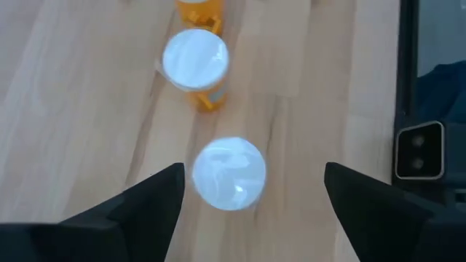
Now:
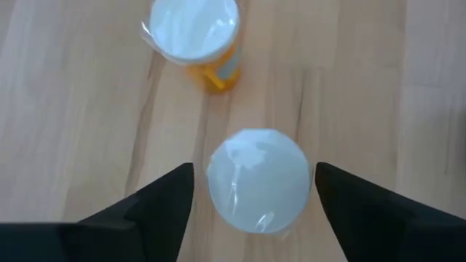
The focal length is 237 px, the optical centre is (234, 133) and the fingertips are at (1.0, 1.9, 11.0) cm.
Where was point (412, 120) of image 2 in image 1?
[354, 142]
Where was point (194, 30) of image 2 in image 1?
[196, 66]
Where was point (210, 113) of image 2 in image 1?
[199, 127]
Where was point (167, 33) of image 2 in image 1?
[176, 66]
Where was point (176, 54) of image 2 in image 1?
[181, 82]
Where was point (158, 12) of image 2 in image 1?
[169, 49]
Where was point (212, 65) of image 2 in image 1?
[207, 92]
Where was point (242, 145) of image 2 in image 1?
[220, 150]
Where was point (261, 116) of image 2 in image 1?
[240, 132]
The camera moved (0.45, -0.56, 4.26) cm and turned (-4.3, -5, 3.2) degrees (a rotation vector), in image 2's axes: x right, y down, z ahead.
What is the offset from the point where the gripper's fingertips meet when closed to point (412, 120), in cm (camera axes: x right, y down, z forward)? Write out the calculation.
In image 1: (354, 142)
Lens distortion: small
With the camera's turn undone = (354, 142) rotated by (4.3, 5, -3.2) degrees = (381, 117)
Shift in x = 381 - 412 = -31 px
Pixels from centre = 381 - 234 = 147 px
Depth = (focal length · move right - pixels from centre · move ahead) / shift = (237 · 0.45 - 147 · 4.26) / (-31) = (106.65 - 626.22) / (-31) = -519.57 / (-31) = 16.8 cm
Right of the camera ≈ 12.8 cm
Down from the camera ≈ -0.9 cm
From the fingertips = (right, down, depth) - fingertips = (12.8, -0.9, 16.8) - (1.0, 1.9, 11.0) = (11.8, -2.8, 5.8) cm
Would closing now pinch that exact spot? no
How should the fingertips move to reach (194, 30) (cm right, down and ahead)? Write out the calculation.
In image 1: (196, 66)
Lens distortion: small
With the camera's turn undone = (196, 66) rotated by (4.3, 5, -3.2) degrees = (212, 49)
Shift in y = 49 - 30 = 19 px
Pixels from centre = 49 - 133 = -84 px
Depth = (focal length · move down - pixels from centre · move ahead) / shift = (237 · (-0.56) - (-84) · 4.26) / 19 = (-132.72 - (-357.84)) / 19 = 225.12 / 19 = 11.8 cm
Right of the camera = (x - centre x) · depth / focal length = (194 - 234) · 11.8 / 237 = -2.0 cm
Down from the camera = (y - centre y) · depth / focal length = (30 - 133) · 11.8 / 237 = -5.1 cm
From the fingertips = (right, down, depth) - fingertips = (-2.0, -5.1, 11.8) - (1.0, 1.9, 11.0) = (-3.0, -7.0, 0.8) cm
Would closing now pinch that exact spot? no
